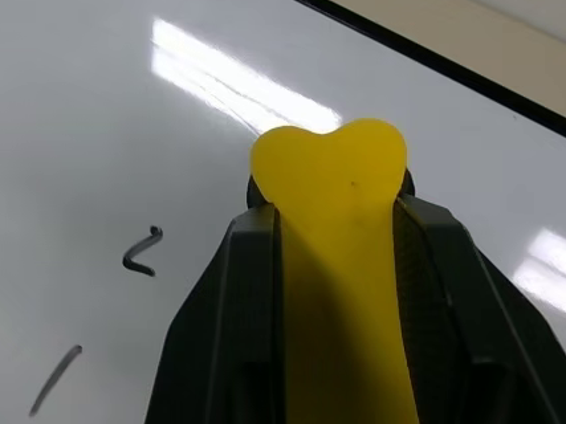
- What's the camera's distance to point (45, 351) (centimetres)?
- Approximately 16.4 cm.
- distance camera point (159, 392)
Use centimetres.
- Around 6.3 cm.
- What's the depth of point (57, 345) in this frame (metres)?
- Point (57, 345) sits about 0.163 m away.
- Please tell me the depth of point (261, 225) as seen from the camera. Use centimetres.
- It's about 8.6 cm away.
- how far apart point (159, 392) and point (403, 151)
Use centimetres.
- Somewhere around 6.4 cm.
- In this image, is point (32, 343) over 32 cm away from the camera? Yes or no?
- No.
